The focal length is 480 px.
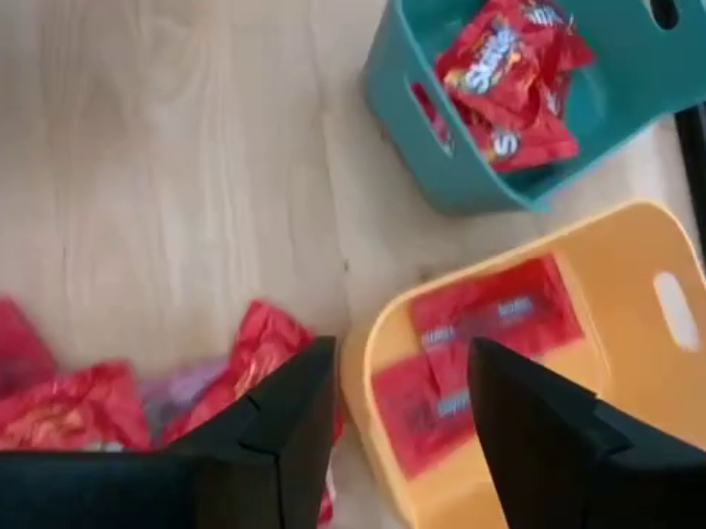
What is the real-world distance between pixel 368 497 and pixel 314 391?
21.3 centimetres

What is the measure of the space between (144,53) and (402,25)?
138 millimetres

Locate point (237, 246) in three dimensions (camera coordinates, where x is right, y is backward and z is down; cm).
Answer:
(-6.1, -25.5, -1.0)

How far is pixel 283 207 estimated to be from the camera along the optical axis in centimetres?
26.6

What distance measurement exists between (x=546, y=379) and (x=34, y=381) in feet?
0.714

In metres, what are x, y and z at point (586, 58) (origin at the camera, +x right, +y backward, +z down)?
(0.167, -0.340, -0.148)

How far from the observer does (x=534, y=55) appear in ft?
0.993

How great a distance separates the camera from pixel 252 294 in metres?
0.254

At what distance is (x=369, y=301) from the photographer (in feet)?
0.903

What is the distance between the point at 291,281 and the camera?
262 millimetres

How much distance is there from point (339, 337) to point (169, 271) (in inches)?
3.76

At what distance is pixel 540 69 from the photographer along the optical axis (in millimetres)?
303

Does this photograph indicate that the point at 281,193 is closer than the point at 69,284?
No

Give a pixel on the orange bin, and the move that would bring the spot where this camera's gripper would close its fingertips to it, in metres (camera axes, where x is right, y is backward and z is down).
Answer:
(592,366), offset (0.148, -0.207, 0.049)

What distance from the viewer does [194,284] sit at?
0.245 meters

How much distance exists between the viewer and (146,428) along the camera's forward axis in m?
0.220

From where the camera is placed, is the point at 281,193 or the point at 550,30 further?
the point at 550,30

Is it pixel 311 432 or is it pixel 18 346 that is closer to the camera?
pixel 311 432
